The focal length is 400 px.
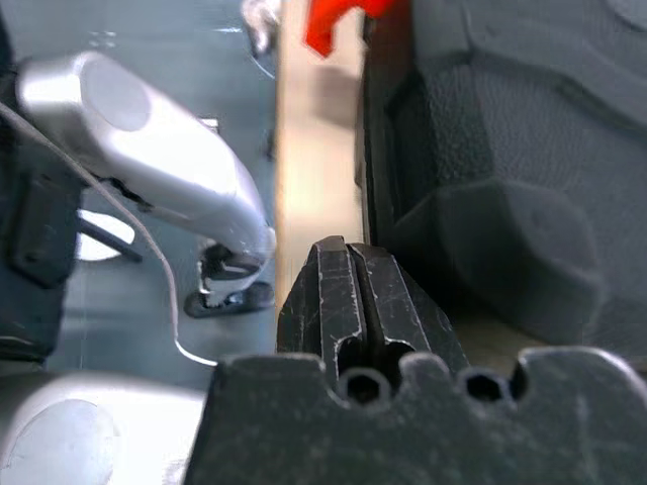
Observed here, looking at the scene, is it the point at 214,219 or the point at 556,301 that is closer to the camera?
the point at 556,301

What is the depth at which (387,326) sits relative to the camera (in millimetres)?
63

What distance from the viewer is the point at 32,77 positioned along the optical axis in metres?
0.289

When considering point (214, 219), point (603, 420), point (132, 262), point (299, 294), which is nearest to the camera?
point (603, 420)

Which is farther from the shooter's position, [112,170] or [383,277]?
[112,170]

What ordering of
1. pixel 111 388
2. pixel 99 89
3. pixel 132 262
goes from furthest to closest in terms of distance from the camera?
1. pixel 132 262
2. pixel 99 89
3. pixel 111 388

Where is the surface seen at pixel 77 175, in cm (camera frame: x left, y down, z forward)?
(18.8, -4.9, 30.7)

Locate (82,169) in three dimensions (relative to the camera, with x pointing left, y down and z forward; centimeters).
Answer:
(19.0, -5.6, 31.7)

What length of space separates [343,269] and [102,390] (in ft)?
0.777

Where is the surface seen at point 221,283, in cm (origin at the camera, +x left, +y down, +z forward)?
(17.4, 7.7, 70.7)

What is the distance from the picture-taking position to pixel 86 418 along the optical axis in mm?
234

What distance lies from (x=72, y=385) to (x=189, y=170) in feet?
0.685

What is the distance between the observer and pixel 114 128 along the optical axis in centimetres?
31.8

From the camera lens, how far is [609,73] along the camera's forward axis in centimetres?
11.1

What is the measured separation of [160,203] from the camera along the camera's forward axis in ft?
1.248

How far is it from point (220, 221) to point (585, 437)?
42.2cm

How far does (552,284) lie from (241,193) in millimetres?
389

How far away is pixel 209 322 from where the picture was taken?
36.36 inches

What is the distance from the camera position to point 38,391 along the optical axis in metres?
0.224

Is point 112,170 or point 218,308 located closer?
point 112,170

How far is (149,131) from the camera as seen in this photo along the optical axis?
0.344 m

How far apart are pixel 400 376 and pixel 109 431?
0.250 metres
